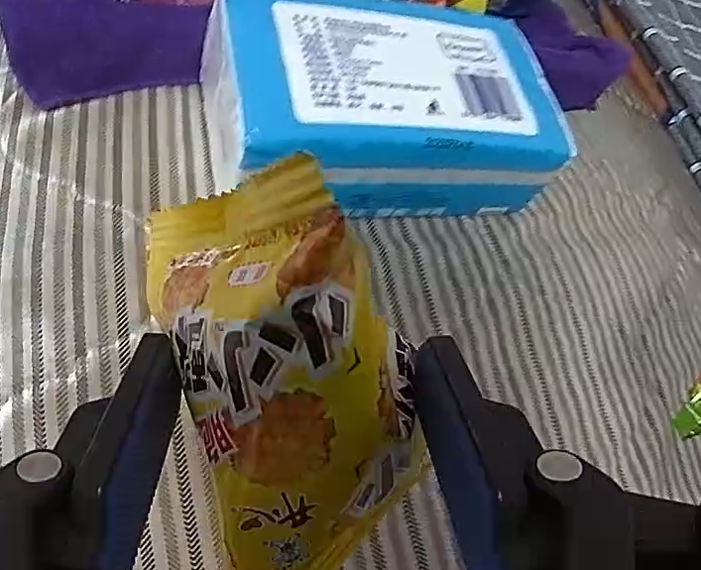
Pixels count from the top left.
Along the viewing direction, how far away is the spot at 431,404 in millimeters? 102 millimetres
In this picture, how far from the camera is the spot at 275,236 in millimeters? 94 millimetres
Say the depth of the spot at 191,330. Measure in millimeters. 97 millimetres
Please tell me whether the spot at 345,285 or the spot at 627,363 is farther from the camera. The spot at 627,363
